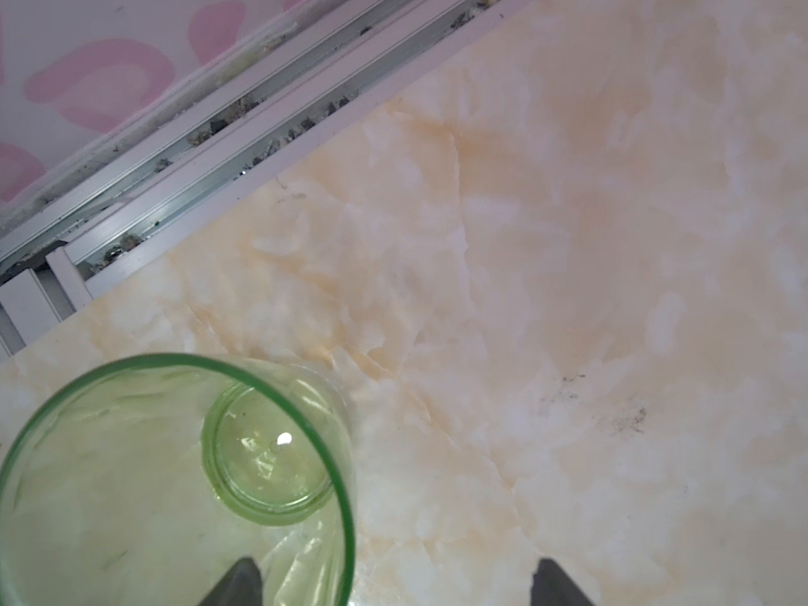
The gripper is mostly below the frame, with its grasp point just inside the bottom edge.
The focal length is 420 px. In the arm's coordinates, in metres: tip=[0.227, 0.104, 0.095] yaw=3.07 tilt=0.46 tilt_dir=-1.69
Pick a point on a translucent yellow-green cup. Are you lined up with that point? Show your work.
Translucent yellow-green cup: pixel (236, 481)
Where the gripper would land: (390, 466)
Error right in the image ≈ -0.066 m
Error up in the image ≈ -0.005 m
Image right, in the arm's axes = (cos(yaw), sin(yaw)) = (cos(3.07), sin(3.07)) = (-0.997, 0.072)
Image up, in the arm's axes = (-sin(yaw), cos(yaw)) = (-0.072, -0.997)
Move = error right · image right + error up · image up = -0.066 · (-0.997, 0.072) + (-0.005) · (-0.072, -0.997) = (0.066, 0.000) m
Target = tip + move = (0.227, 0.104) + (0.066, 0.000) = (0.293, 0.104) m
Distance to move = √(0.066² + 0.000²) = 0.066 m
Lined up (within 0.02 m)? 0.066 ≥ 0.02, so no
